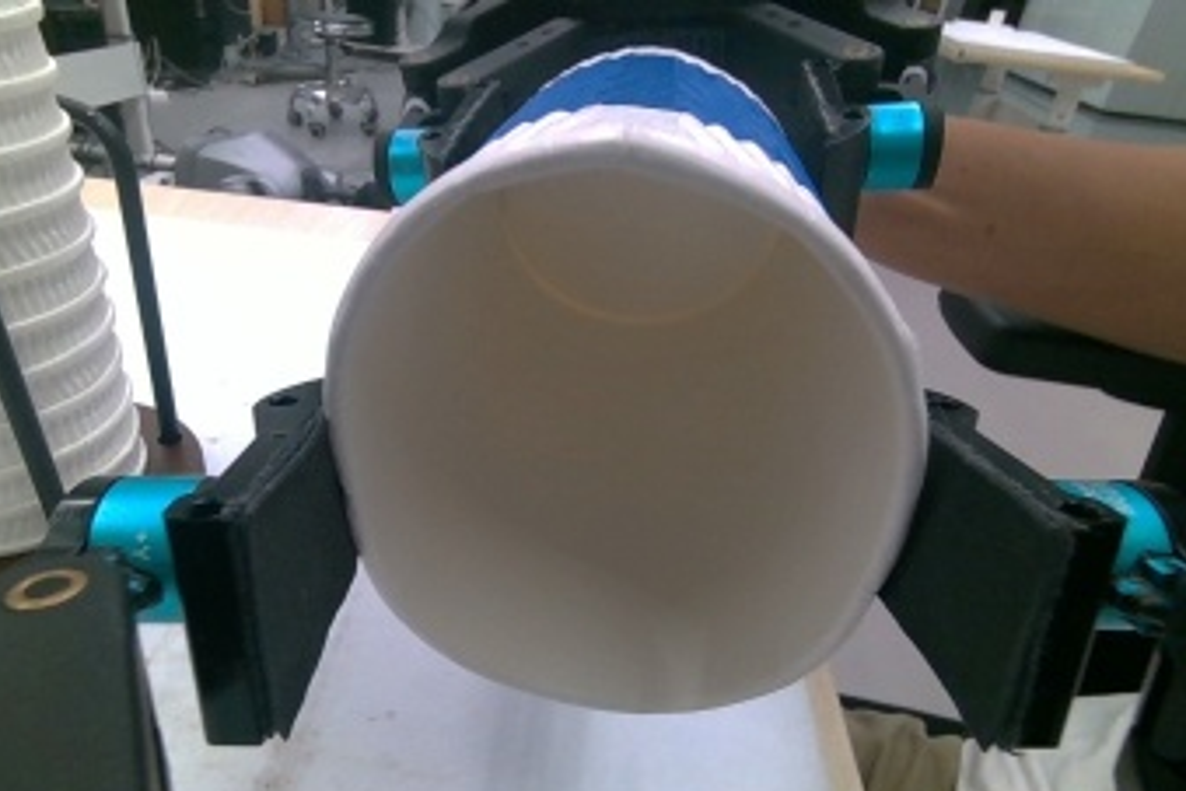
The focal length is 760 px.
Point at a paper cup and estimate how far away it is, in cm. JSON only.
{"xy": [687, 505], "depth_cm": 11.5}
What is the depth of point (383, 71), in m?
3.942
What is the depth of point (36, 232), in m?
0.199
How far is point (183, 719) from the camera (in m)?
0.202
